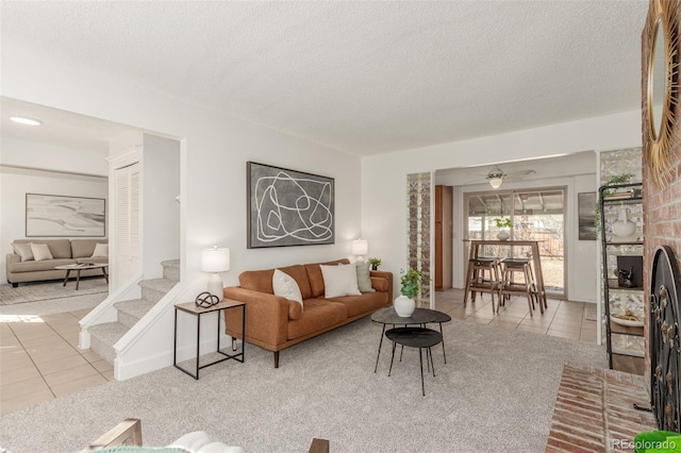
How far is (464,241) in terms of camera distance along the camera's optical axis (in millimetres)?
7371

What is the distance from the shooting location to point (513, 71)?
8.90 ft

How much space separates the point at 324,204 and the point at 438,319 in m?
2.50

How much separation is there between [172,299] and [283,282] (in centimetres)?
108

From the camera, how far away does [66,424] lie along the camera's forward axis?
7.20ft

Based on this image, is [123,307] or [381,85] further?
[123,307]

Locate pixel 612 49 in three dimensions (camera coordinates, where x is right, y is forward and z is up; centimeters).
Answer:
(192, 238, 125)

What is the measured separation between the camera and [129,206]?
176 inches

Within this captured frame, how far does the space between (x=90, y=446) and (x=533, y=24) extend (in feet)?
9.66

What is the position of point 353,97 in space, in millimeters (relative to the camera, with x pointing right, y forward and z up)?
(128, 3238, 1242)

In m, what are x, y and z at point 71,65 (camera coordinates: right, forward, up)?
(-2.08, 2.61, 1.25)

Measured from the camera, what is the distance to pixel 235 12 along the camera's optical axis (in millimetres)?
1984

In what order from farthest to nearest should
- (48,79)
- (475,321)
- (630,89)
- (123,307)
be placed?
1. (475,321)
2. (123,307)
3. (630,89)
4. (48,79)

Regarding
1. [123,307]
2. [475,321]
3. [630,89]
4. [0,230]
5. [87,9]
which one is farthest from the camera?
[0,230]

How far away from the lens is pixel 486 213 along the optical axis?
719 centimetres

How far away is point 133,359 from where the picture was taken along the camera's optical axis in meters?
2.93

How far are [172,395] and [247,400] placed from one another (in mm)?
605

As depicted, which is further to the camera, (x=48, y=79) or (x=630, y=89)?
(x=630, y=89)

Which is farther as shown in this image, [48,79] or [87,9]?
[48,79]

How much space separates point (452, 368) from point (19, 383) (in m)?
3.68

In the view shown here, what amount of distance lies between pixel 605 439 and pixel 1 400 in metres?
3.81

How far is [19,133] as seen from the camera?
4500mm

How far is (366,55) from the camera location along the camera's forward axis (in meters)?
2.47
